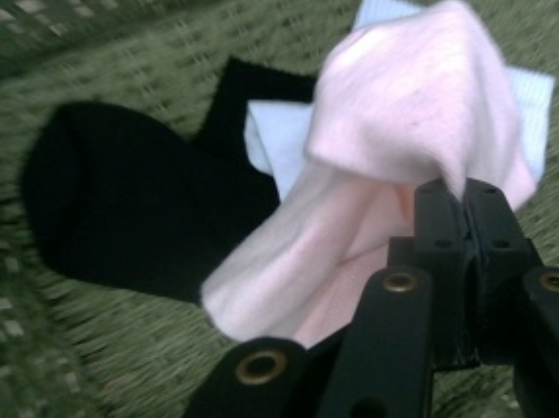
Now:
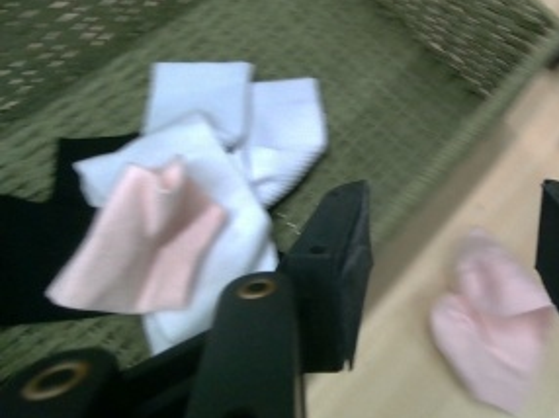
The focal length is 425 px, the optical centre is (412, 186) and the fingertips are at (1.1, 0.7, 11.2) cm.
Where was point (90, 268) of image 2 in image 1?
[275, 295]
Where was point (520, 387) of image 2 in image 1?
out of view
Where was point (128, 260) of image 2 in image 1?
[314, 288]
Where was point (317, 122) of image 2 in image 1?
[541, 137]
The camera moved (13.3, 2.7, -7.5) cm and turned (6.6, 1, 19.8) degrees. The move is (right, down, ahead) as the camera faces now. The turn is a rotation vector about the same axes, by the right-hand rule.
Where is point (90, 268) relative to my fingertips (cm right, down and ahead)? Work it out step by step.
Same point in image 1: (275, 295)
Lens distortion: small
Corrected for the turn = (275, 295) rotated by (-6.6, -1, -19.8) degrees = (317, 393)
Parallax in x = 317 - 90 = 227 px
Pixels from centre = 317 - 412 = -95 px
Depth = (focal length * move right - pixels from centre * move ahead) / parallax = (425 * 13.3 - (-95) * (-7.5)) / 227 = (5652.5 - 712.5) / 227 = 4940 / 227 = 21.8 cm
Right of the camera: about -16.7 cm
Down from the camera: about 4.3 cm
Offset = (right, down, depth) - fingertips = (-16.7, 4.3, 21.8) - (1.1, 0.7, 11.2) = (-17.8, 3.6, 10.6) cm
Would the fingertips close on that exact spot? no
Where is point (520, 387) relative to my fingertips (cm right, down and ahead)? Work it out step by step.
Same point in image 1: out of view, so can't triangulate
Estimated depth: about 29.8 cm
Right of the camera: about 7.7 cm
Down from the camera: about 14.2 cm
Offset = (right, down, depth) - fingertips = (7.7, 14.2, 29.8) - (1.1, 0.7, 11.2) = (6.6, 13.5, 18.6) cm
Would the fingertips close on that exact spot? no
